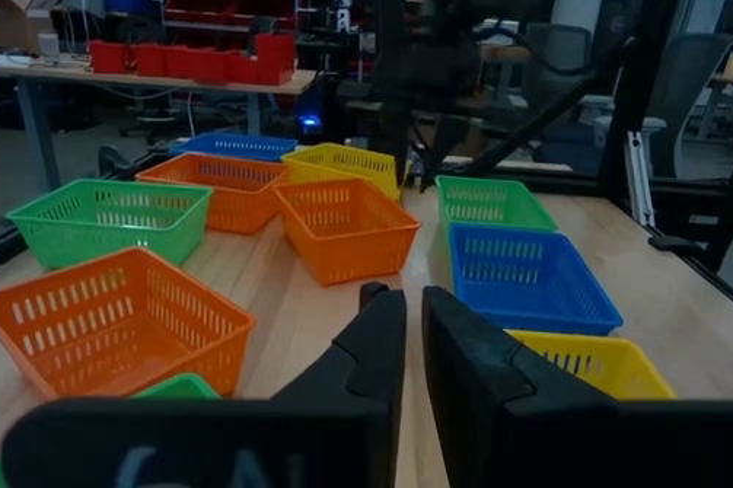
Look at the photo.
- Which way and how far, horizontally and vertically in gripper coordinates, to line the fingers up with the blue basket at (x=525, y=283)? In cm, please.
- right 14.0 centimetres, down 16.0 centimetres
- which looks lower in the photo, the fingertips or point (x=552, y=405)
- point (x=552, y=405)
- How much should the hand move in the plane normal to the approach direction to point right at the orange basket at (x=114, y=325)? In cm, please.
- left 21.9 centimetres, down 14.1 centimetres
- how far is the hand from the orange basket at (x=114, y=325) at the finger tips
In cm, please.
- roughly 34.4 centimetres
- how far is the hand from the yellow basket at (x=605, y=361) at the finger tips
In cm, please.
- roughly 25.5 centimetres
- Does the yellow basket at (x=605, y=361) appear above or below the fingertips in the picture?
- below
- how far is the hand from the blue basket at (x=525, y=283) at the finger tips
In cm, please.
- roughly 40.2 centimetres
